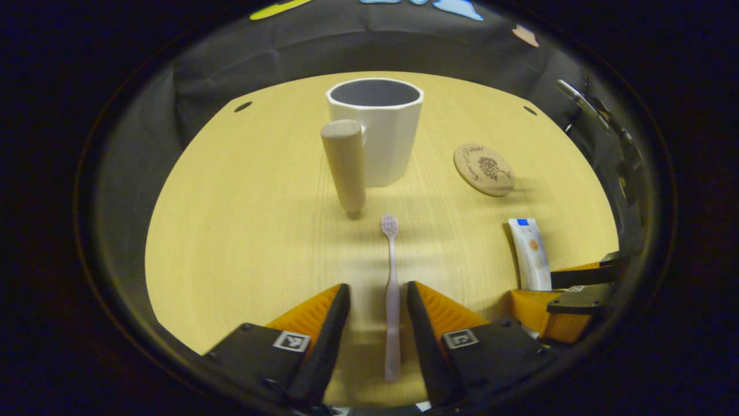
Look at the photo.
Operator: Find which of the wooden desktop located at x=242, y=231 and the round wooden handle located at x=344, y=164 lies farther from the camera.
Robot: the wooden desktop
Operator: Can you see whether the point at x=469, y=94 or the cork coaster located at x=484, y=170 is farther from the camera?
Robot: the point at x=469, y=94
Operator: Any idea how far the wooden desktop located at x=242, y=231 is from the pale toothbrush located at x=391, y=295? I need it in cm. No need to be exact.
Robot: 18 cm
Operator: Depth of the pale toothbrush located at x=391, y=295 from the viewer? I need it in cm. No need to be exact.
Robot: 14 cm
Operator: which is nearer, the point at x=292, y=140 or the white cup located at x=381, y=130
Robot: the white cup located at x=381, y=130
